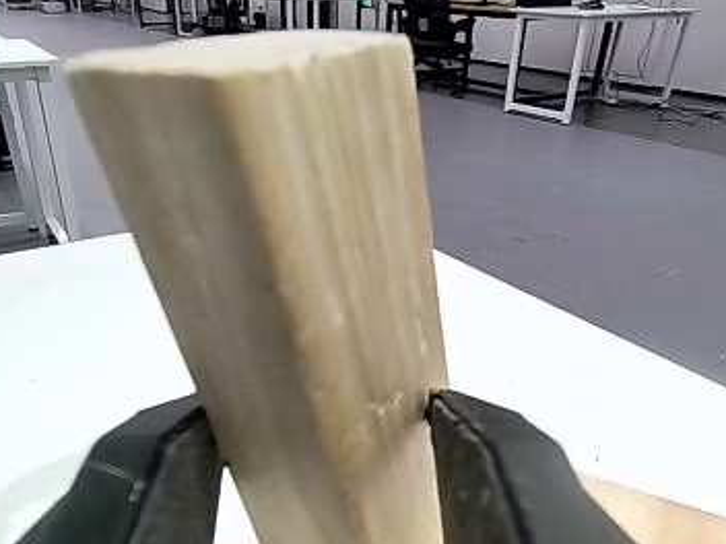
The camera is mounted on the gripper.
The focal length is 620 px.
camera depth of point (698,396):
414 mm
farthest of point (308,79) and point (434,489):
point (434,489)
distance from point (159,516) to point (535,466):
44 mm
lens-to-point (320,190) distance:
71 mm
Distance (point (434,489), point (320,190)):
55 mm
